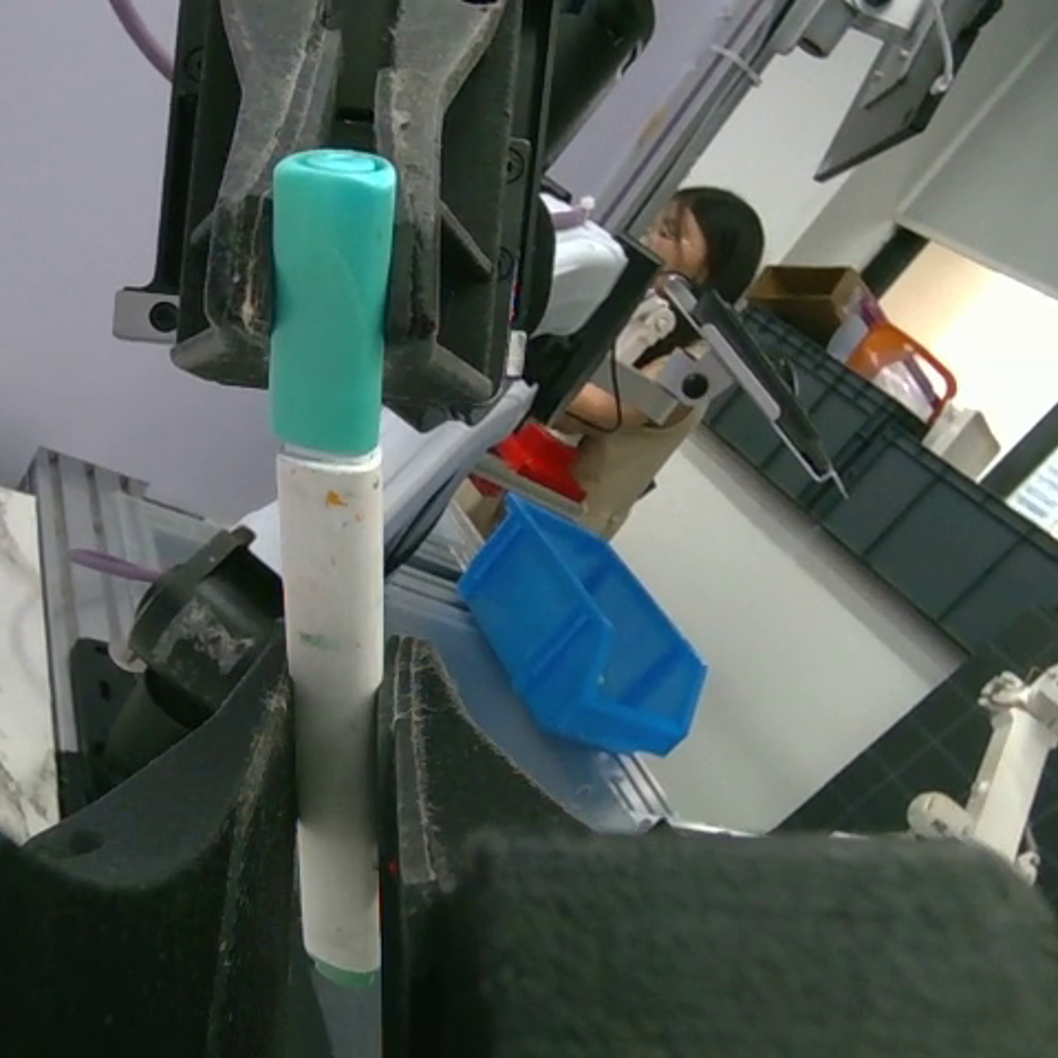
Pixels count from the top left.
Judging by the image, how wide do you think the blue bin is?
Options: 125 mm | 29 mm | 260 mm | 60 mm
260 mm

How far from the camera would you say the teal cap seen at (333, 186) is?
Options: 93 mm | 45 mm
93 mm

